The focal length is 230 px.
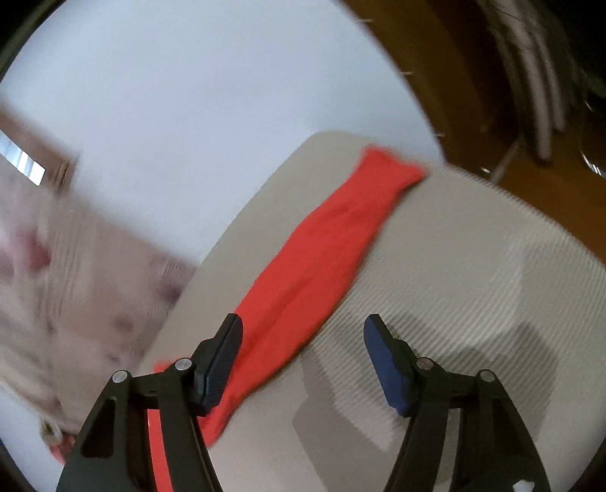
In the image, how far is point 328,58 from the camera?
0.901ft

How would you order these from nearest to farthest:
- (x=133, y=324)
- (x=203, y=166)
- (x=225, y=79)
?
1. (x=225, y=79)
2. (x=203, y=166)
3. (x=133, y=324)

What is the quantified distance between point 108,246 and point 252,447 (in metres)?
0.404

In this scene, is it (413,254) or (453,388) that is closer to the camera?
(453,388)

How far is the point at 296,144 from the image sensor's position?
352mm

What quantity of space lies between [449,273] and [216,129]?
0.349 metres

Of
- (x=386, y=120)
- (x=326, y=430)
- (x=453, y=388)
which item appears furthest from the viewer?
(x=386, y=120)

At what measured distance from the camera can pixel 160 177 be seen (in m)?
0.309

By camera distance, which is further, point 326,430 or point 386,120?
point 386,120

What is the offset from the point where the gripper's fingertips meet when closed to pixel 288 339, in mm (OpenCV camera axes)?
(-11, 24, 36)

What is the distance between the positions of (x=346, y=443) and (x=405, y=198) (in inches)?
6.72

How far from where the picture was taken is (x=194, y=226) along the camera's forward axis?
1.239 ft

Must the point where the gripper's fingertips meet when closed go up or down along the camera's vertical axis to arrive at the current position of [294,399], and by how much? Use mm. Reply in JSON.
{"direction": "down", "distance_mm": 63}

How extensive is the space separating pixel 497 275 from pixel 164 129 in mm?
411

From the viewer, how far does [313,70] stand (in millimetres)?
283

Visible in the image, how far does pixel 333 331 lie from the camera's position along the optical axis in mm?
151

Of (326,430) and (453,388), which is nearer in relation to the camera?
(453,388)

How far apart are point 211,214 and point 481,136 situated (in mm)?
735

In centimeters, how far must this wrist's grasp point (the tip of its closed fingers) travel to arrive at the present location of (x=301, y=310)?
4.0

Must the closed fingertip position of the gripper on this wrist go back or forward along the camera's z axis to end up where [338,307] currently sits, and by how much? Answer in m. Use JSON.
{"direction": "forward", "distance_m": 0.029}

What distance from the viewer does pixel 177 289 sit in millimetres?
436

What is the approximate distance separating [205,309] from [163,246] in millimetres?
164

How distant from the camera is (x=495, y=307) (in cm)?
8.6

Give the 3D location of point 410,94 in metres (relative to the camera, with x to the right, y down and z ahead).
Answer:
(0.215, -0.324, 0.344)

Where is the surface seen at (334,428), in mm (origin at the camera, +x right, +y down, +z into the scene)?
(19, 103, 113)

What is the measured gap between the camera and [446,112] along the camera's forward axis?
386 millimetres

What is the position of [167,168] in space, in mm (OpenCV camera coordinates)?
(-213, -140, 305)
